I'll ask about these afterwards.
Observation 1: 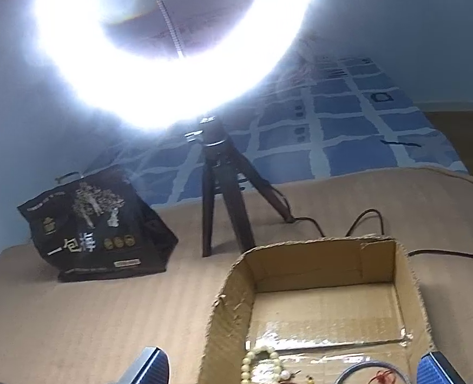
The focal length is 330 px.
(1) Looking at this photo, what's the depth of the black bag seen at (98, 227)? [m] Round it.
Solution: around 0.46 metres
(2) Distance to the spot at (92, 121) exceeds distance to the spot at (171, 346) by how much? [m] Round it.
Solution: around 0.78 metres
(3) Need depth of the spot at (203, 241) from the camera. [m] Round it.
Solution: around 0.45 metres
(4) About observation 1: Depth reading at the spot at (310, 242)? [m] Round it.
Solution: around 0.32 metres
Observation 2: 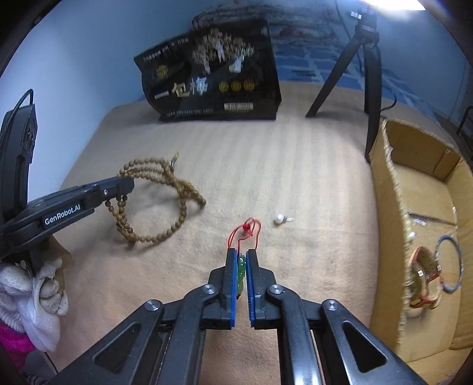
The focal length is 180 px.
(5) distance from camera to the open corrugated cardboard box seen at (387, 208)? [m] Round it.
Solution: around 0.12 metres
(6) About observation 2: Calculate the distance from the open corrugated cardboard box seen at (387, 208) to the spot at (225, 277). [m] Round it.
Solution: around 0.15 metres
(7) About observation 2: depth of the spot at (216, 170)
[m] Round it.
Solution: around 0.22 metres
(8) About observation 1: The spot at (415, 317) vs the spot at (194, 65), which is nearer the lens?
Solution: the spot at (415, 317)
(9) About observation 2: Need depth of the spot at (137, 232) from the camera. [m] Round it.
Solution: around 0.20 metres
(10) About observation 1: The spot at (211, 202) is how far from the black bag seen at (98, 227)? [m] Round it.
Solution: around 0.18 metres
